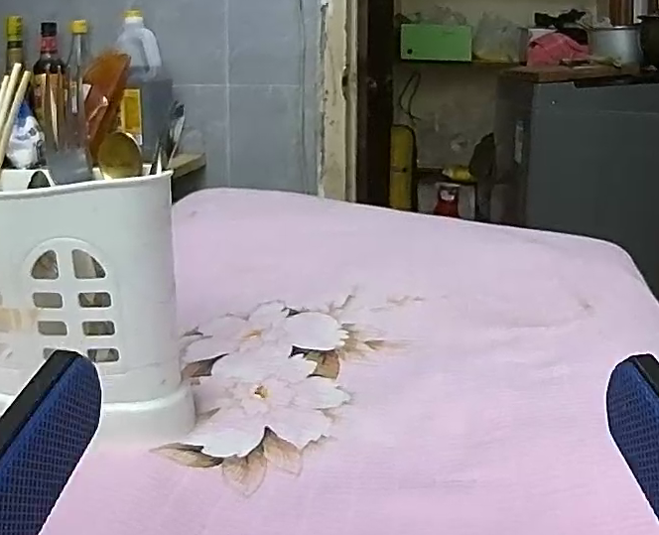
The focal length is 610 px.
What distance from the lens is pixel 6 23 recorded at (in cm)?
98.7

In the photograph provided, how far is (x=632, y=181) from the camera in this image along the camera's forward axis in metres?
1.245

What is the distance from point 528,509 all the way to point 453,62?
194.0 centimetres

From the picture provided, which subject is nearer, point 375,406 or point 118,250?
point 118,250

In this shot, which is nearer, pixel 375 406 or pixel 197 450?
pixel 197 450

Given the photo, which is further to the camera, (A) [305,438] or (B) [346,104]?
(B) [346,104]

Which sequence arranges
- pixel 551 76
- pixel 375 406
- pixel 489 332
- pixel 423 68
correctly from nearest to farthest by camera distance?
pixel 375 406, pixel 489 332, pixel 551 76, pixel 423 68

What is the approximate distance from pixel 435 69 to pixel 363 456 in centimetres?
198.4

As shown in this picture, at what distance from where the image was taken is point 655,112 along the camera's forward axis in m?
1.187

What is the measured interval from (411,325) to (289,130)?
2.153ft

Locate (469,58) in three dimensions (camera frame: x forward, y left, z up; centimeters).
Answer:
(193.5, -47.5, 69.8)

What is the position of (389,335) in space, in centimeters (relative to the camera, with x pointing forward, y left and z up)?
(40.0, -3.9, -4.5)

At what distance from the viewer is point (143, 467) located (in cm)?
26.5

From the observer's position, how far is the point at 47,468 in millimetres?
88

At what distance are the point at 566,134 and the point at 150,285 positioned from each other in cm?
116.5

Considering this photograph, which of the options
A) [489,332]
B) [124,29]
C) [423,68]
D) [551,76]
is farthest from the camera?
[423,68]

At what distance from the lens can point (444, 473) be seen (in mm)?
266

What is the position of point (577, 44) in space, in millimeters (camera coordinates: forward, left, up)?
(1786, -815, 712)

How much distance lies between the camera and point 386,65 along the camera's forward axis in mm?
1833

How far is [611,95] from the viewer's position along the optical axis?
118.9 centimetres

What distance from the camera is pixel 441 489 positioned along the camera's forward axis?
25.6 cm

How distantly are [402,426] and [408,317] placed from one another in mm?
128

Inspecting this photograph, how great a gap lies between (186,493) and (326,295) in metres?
0.228
